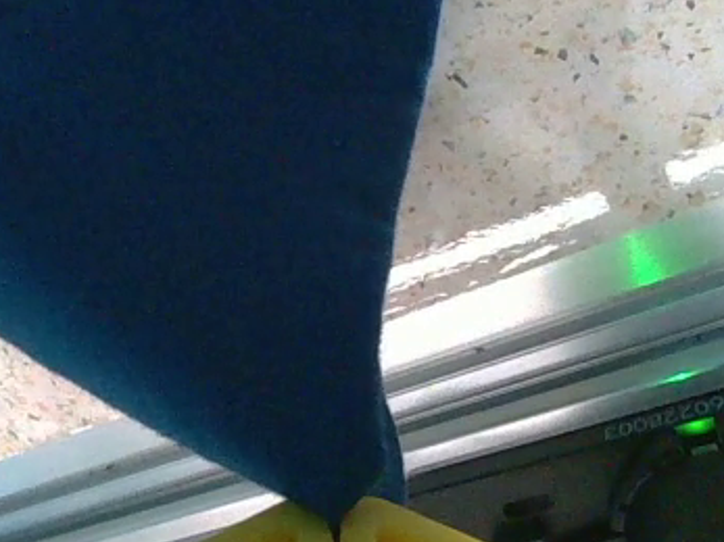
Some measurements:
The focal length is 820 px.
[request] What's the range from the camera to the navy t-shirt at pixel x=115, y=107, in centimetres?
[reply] 20.6cm
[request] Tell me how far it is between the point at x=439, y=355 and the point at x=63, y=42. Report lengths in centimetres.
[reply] 14.0cm
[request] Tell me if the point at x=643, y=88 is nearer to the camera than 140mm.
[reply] no
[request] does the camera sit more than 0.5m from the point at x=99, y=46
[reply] no
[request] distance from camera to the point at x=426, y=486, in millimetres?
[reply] 271mm
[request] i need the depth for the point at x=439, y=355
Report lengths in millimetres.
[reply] 253mm
